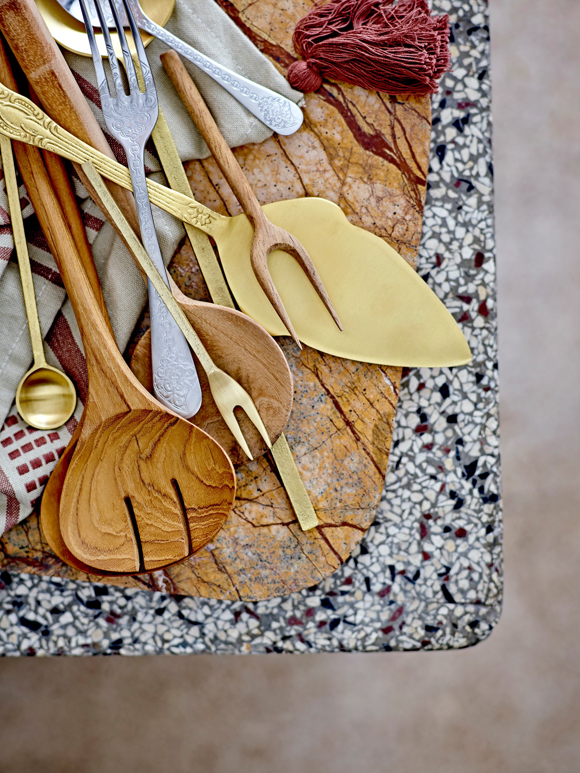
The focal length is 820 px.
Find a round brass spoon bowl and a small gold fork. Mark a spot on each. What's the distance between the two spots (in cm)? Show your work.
Round brass spoon bowl: at (45, 397), depth ≈ 38.8 cm
Small gold fork: at (214, 374), depth ≈ 37.6 cm
Gap in the image plane ≈ 8.2 cm
Depth gap = 38.8 - 37.6 = 1.2 cm
Total distance = sqrt(gap in the image plane^2 + depth gap^2) = sqrt(8.2^2 + 1.2^2) = 8.3 cm
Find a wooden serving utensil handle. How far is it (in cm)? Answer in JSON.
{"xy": [213, 136], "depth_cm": 38.5}
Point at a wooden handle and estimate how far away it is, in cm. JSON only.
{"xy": [72, 219], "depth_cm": 37.9}
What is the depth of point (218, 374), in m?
0.38
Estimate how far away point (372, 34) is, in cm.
38.9
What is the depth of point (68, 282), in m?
0.37
